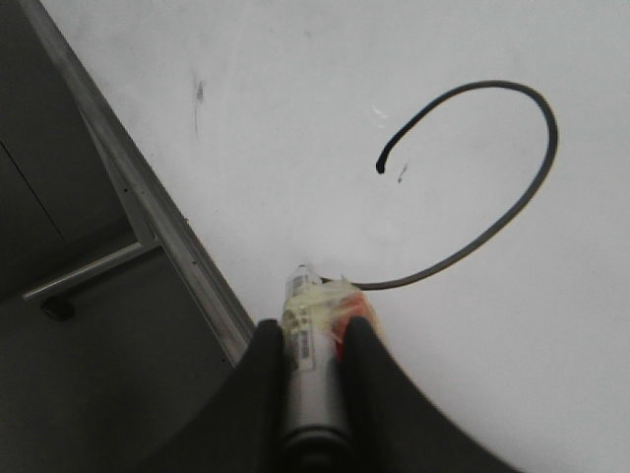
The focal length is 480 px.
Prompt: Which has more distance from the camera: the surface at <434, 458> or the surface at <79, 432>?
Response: surface at <79, 432>

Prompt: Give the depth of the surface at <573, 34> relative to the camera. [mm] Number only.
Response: 154

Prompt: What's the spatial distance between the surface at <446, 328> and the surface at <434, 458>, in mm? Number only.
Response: 111

